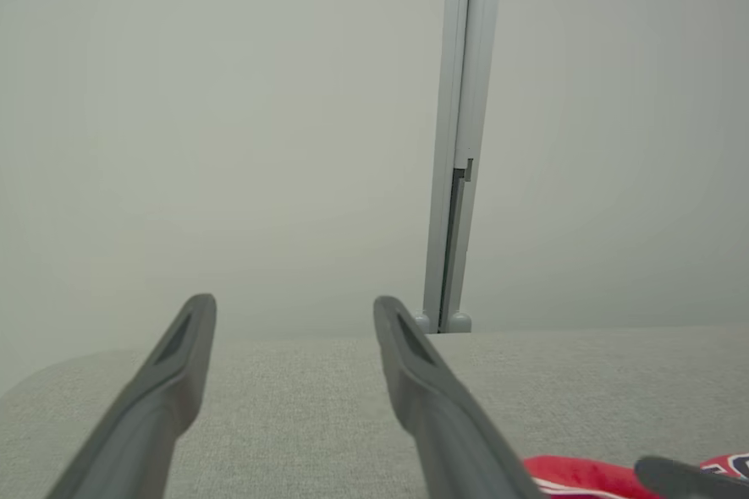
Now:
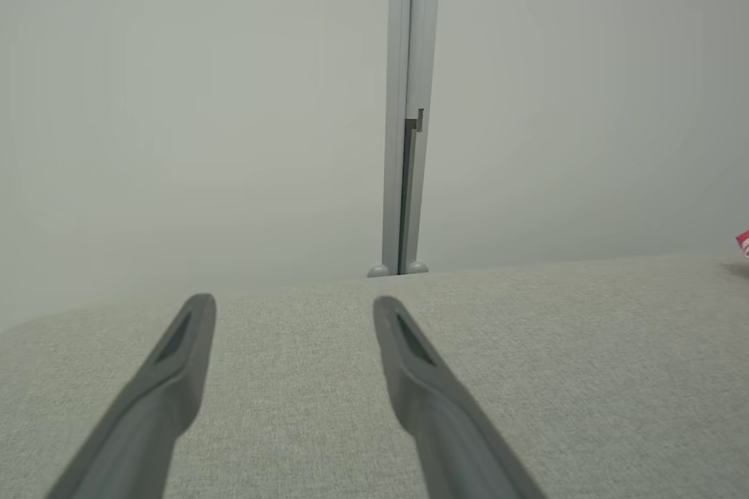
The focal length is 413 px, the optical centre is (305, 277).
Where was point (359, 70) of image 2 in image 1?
[408, 120]
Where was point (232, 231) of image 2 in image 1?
[270, 273]
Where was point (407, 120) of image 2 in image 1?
[455, 169]
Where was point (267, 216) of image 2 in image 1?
[307, 260]
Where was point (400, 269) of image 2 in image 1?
[441, 320]
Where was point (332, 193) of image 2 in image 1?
[374, 240]
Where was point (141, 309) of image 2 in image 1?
hidden
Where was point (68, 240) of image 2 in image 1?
[108, 275]
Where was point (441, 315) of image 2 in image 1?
[502, 389]
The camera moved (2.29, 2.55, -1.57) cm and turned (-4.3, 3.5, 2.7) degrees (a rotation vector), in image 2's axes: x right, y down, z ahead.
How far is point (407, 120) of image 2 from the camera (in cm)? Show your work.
In image 1: (455, 169)
Lens distortion: small
Corrected for the turn = (455, 169) rotated by (4.3, -3.5, -2.7) degrees = (424, 131)
Parallax in x = 424 - 407 = 17 px
Pixels from centre = 424 - 305 = 119 px
Depth = (focal length * move right - pixels from centre * move ahead) / parallax = (413 * 2.29 - 119 * (-1.57)) / 17 = (945.77 - (-186.83)) / 17 = 1132.6 / 17 = 66.6 cm
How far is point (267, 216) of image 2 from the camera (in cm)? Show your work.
In image 1: (307, 260)
Lens distortion: small
Corrected for the turn = (307, 260) rotated by (4.3, -3.5, -2.7) degrees = (280, 229)
Parallax in x = 280 - 267 = 13 px
Pixels from centre = 280 - 305 = -25 px
Depth = (focal length * move right - pixels from centre * move ahead) / parallax = (413 * 2.29 - (-25) * (-1.57)) / 13 = (945.77 - 39.25) / 13 = 906.52 / 13 = 69.7 cm
